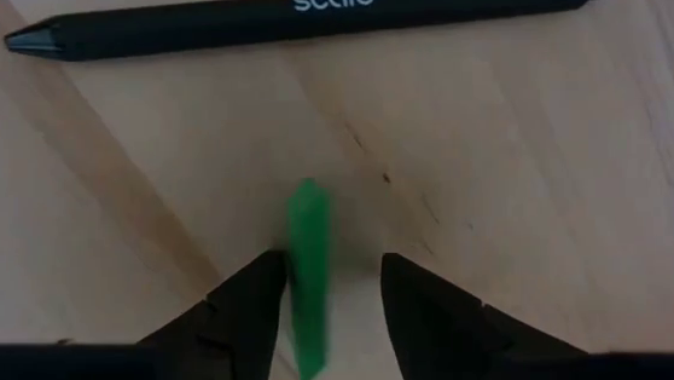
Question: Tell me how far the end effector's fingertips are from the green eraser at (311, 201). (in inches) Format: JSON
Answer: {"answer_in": 1.0}

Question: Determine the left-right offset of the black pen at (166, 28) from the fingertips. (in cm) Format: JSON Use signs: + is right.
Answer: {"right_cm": -3.9}

